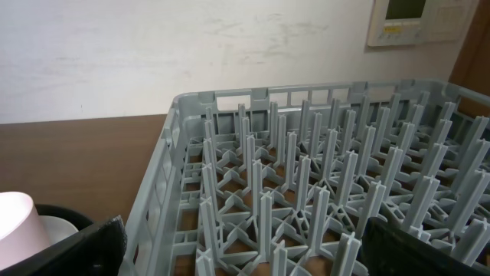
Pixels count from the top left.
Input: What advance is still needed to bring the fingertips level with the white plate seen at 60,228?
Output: about 5.9 in
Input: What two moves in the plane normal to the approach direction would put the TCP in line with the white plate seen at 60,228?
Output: left: 8.6 in and down: 5.9 in
